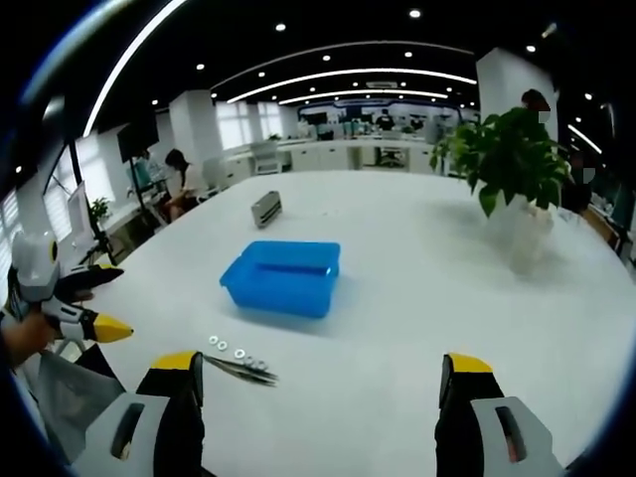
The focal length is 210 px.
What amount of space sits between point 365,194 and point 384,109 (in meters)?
5.289

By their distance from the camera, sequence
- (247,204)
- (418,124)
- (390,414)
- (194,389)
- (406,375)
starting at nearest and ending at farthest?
(194,389)
(390,414)
(406,375)
(247,204)
(418,124)

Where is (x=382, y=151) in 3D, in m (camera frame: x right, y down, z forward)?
(1.495, -2.485, 4.522)

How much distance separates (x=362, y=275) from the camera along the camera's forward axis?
1.155ft

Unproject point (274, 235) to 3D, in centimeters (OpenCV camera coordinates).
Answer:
(-11.3, -4.6, 50.9)

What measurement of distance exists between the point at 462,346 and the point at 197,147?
4524 mm

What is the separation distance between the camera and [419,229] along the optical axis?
18.21 inches

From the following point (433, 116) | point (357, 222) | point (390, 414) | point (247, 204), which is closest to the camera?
point (390, 414)

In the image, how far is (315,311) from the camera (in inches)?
10.94

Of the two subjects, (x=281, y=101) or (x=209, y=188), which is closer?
(x=209, y=188)

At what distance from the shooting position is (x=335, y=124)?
481.9 cm

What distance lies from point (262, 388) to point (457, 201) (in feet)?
2.446

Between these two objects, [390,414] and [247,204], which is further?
[247,204]

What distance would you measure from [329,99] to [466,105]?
12.187 feet

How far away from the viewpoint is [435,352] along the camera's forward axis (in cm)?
21.2

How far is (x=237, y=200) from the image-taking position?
0.813 metres

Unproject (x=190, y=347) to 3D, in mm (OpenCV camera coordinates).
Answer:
(-195, 140, 249)

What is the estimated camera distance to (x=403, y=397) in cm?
17.6

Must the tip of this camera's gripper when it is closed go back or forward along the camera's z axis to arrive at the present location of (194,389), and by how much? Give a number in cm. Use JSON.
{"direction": "back", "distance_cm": 5.9}

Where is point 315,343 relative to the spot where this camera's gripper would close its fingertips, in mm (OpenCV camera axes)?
(-10, 53, 127)

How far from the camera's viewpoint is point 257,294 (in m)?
0.287

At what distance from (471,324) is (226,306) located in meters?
0.384

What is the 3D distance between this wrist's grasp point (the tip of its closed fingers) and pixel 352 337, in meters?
0.141

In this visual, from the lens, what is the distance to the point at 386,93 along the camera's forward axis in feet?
13.641

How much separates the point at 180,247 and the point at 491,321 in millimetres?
741

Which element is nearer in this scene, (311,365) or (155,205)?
(311,365)

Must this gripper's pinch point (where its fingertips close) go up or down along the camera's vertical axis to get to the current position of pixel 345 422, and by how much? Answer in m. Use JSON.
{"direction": "down", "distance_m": 0.110}
